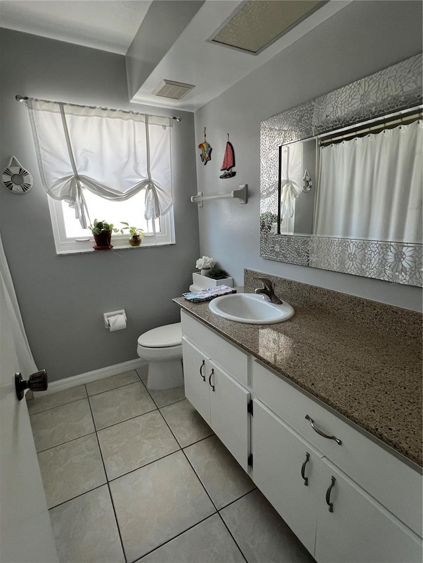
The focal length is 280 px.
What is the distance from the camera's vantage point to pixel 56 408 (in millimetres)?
2076

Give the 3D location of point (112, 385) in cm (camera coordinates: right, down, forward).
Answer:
(-82, 86, 233)

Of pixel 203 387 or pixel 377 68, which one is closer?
pixel 377 68

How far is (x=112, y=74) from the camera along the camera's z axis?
2.03 m

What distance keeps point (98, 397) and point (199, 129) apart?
230 cm

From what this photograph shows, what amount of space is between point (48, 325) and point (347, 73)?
7.84ft

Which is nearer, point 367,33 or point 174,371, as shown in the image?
point 367,33

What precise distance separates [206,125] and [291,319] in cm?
170

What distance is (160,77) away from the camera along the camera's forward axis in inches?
68.4

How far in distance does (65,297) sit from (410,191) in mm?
2229

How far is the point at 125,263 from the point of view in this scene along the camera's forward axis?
2.36 meters

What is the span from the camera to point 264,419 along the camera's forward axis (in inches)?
45.3

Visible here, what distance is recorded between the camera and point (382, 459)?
0.73 m

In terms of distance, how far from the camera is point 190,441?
5.70 feet

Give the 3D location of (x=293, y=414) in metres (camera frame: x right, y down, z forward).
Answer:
(0.29, 0.47, 1.00)

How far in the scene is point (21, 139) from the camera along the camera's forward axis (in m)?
1.84

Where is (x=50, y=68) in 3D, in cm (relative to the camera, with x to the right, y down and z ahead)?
(-106, -140, 185)

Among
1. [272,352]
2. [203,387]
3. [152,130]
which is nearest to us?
[272,352]

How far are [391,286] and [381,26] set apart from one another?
1.00 meters

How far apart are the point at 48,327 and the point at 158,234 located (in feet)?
3.77

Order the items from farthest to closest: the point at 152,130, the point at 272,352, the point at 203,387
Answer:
1. the point at 152,130
2. the point at 203,387
3. the point at 272,352

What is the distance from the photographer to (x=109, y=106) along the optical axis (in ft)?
6.80

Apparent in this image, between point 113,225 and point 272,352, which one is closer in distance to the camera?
point 272,352
